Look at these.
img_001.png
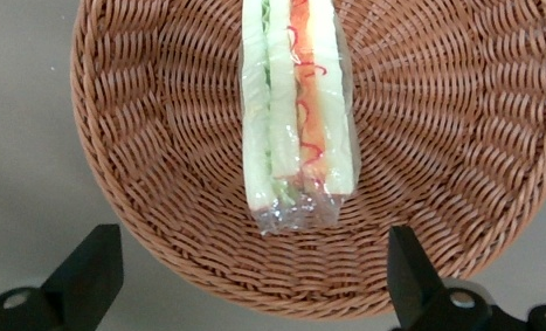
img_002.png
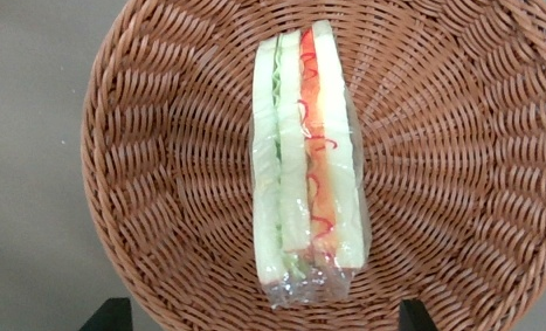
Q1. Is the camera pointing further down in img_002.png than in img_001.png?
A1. no

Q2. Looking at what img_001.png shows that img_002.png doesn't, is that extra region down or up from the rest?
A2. down

